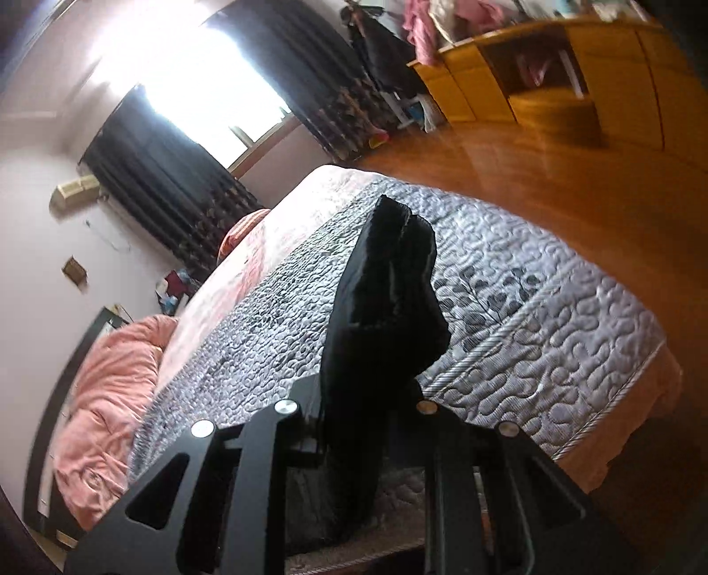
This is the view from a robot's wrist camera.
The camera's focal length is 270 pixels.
Given the wooden floor at (x=552, y=176) and the bedspread at (x=552, y=309), return the one farther from the camera.
Answer:
the wooden floor
closest to cam between the spot at pixel (x=564, y=405) and the spot at pixel (x=207, y=109)?
Answer:
the spot at pixel (x=564, y=405)
Which sits in front relative to the camera, the spot at pixel (x=213, y=181) or the spot at pixel (x=455, y=340)?
Answer:
the spot at pixel (x=455, y=340)
depth of the spot at pixel (x=326, y=63)
Answer:
238.4 cm
Please tell me the depth of the spot at pixel (x=332, y=218) as seen from the camera.
Answer:
80.0 cm
